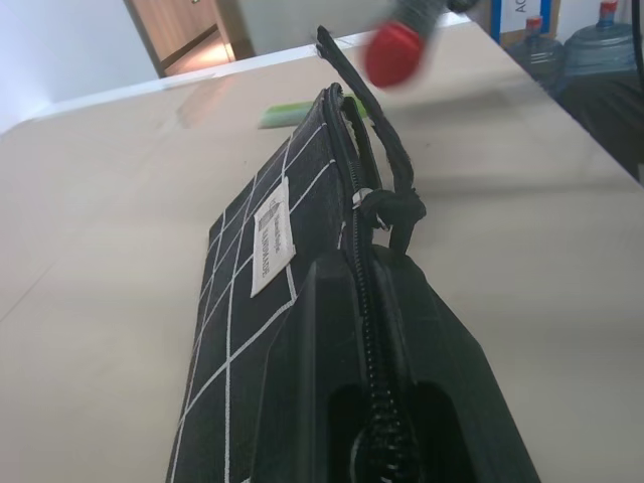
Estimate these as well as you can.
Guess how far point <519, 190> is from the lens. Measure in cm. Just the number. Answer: 24.1
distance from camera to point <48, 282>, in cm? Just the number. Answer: 30.3
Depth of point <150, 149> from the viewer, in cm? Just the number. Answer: 47.8
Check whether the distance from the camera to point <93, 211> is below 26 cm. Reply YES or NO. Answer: NO
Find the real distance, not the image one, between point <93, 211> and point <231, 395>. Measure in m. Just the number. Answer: 0.326
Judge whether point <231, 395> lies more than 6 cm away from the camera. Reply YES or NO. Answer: YES
